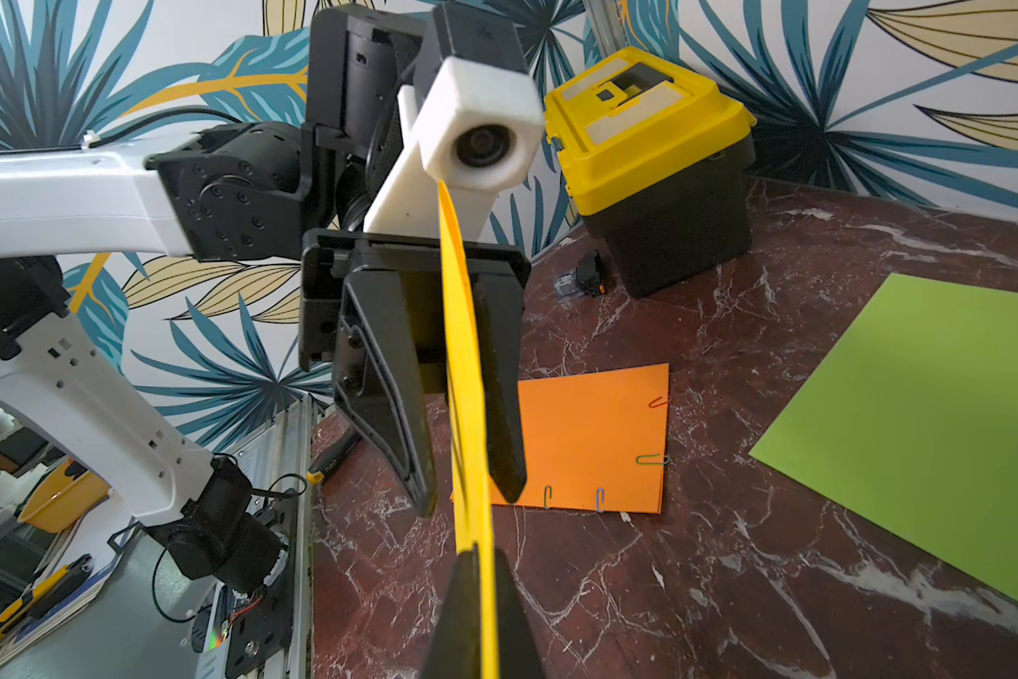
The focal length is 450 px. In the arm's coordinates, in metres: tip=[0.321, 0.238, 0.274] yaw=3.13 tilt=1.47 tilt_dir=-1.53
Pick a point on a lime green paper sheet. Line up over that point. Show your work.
Lime green paper sheet: pixel (957, 428)
Where the gripper would land: (479, 573)
Error right in the image ≈ 0.229 m
Error up in the image ≈ 0.163 m
Image right, in the arm's axes = (cos(yaw), sin(yaw)) = (cos(3.13), sin(3.13)) = (-1.000, 0.012)
Image up, in the arm's axes = (-sin(yaw), cos(yaw)) = (-0.012, -1.000)
Move = error right × image right + error up × image up = 0.229 × (-1.000, 0.012) + 0.163 × (-0.012, -1.000) = (-0.231, -0.160) m
Goal = tip + move = (0.321, 0.238) + (-0.231, -0.160) = (0.090, 0.078) m
Distance to move = √((-0.231)² + (-0.160)²) = 0.281 m
Lined up to begin with (within 0.02 m)? 0.281 ≥ 0.02, so no
